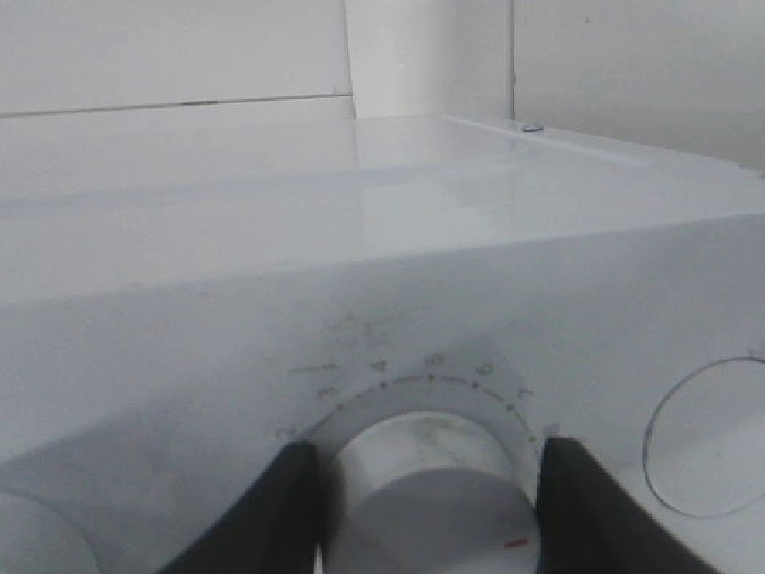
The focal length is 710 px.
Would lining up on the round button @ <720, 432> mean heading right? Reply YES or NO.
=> YES
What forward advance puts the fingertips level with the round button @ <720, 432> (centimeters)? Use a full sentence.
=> In the gripper's forward direction, the gap from the tips to the round button @ <720, 432> measures 1.8 centimeters.
